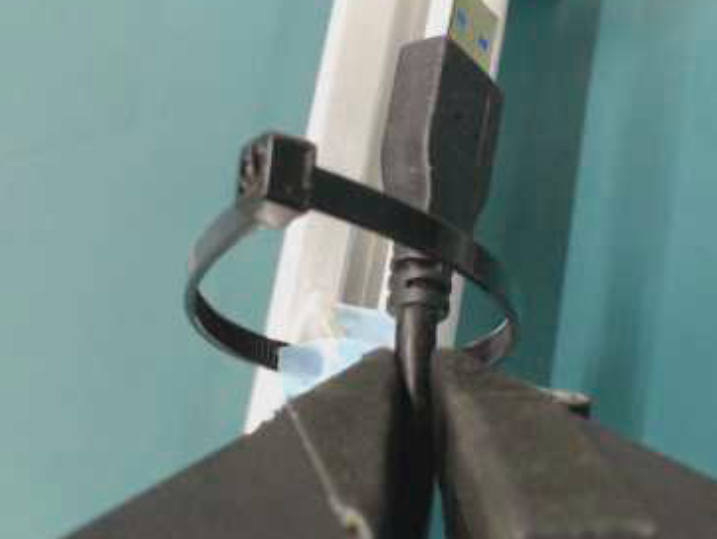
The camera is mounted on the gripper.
How much extra distance from the camera does the spot at (109,375) have compared with the pale blue fitting at (339,349)? Measure in centimetres. 3.2
